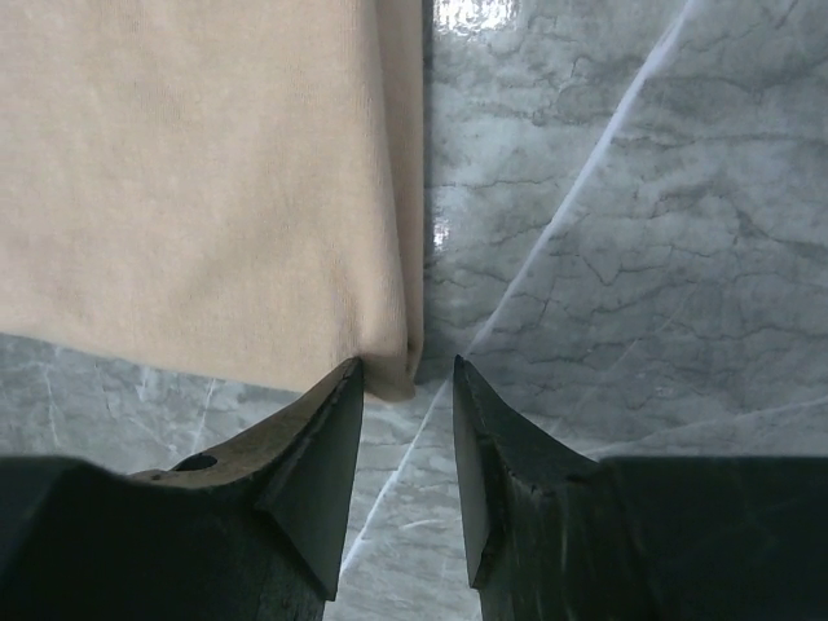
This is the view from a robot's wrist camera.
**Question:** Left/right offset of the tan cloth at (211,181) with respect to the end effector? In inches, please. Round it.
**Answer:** Left by 2 in.

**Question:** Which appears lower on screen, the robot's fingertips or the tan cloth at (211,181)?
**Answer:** The robot's fingertips.

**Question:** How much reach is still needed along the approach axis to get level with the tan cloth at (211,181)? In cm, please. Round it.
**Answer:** 4 cm.

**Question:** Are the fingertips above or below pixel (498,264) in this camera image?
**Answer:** Below.

